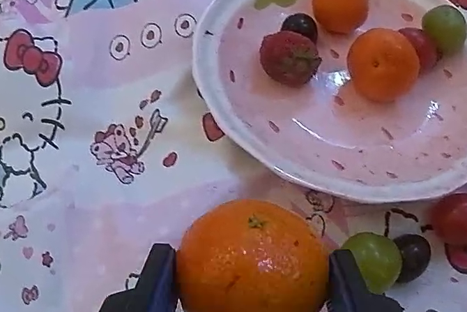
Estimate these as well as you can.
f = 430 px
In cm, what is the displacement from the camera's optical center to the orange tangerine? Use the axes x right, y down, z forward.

(0.0, 2.9, 10.0)

